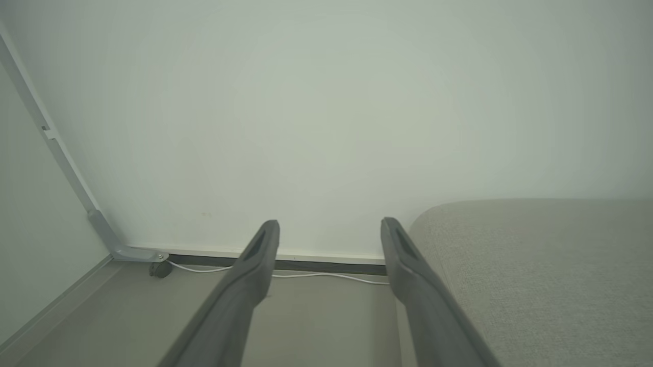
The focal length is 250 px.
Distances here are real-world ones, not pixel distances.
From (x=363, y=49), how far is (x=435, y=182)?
0.339m

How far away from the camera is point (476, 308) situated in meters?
0.273

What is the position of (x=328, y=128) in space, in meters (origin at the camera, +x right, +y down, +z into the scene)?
(0.007, -0.171, 0.580)

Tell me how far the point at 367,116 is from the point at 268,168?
281 millimetres

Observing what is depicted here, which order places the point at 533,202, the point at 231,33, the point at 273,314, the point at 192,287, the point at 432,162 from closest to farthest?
the point at 533,202, the point at 231,33, the point at 432,162, the point at 273,314, the point at 192,287

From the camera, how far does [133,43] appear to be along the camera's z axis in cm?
54.3

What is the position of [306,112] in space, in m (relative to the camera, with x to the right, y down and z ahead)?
(-0.041, -0.203, 0.570)

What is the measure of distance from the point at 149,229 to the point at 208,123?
0.488 meters

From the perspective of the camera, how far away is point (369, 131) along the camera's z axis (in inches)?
22.42

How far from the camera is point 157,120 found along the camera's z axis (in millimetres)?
636

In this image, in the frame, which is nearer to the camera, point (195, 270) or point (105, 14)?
point (105, 14)

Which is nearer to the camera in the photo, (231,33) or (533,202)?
(533,202)

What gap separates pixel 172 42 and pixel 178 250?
642 mm

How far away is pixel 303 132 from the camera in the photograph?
0.596m

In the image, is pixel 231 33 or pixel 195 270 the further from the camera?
pixel 195 270

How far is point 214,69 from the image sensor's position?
0.549 meters

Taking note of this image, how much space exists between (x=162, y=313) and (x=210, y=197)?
0.368 metres

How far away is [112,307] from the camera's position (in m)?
0.756

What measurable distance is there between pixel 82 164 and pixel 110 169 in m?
0.096

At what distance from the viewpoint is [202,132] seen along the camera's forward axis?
0.636 meters

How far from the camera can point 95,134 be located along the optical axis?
68.3cm

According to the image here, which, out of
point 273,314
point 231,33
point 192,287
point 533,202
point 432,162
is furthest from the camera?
point 192,287

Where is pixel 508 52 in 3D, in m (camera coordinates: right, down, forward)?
(0.340, -0.276, 0.450)
